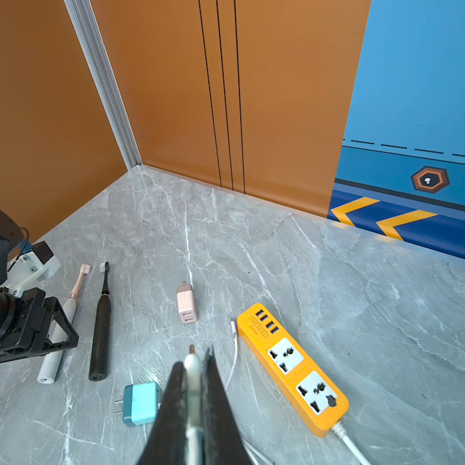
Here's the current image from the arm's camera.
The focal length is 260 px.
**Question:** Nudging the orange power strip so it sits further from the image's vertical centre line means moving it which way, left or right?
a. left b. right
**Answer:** b. right

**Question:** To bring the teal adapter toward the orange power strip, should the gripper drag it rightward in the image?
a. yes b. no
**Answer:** a. yes

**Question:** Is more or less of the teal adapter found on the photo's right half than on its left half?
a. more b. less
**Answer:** b. less

